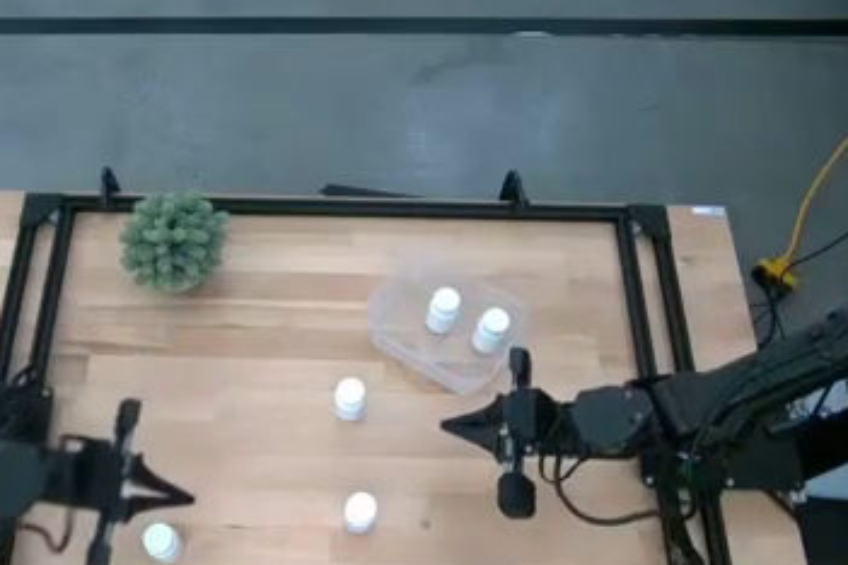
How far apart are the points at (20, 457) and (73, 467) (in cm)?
8.6
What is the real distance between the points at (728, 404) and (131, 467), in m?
0.612
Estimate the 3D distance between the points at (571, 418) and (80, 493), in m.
0.510
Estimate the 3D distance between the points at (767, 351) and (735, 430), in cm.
16.4
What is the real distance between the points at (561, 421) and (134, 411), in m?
0.455
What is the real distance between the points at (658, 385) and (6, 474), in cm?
65.1
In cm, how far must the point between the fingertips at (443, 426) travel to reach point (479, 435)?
4.9
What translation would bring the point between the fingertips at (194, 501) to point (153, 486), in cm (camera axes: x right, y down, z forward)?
-3.9, -2.0, -2.3
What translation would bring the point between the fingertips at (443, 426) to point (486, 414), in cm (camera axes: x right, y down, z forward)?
4.5, -1.7, -2.6
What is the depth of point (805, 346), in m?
0.738
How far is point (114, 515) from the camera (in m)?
0.779
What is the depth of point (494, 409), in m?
0.864
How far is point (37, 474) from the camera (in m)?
0.691
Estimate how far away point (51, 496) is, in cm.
75.7
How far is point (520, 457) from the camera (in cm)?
85.1
